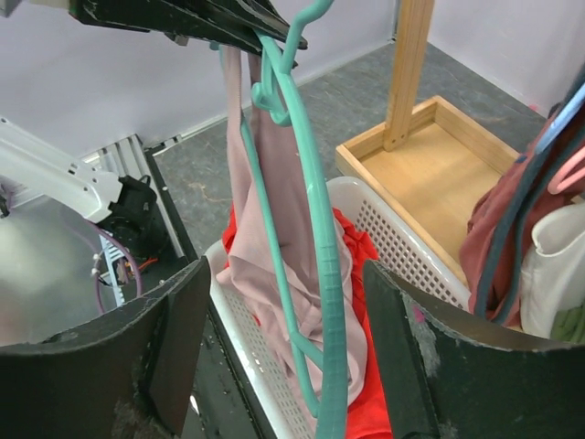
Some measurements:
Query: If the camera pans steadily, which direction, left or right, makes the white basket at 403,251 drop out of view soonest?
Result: left
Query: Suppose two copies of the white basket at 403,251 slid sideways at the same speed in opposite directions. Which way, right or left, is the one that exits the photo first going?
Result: right
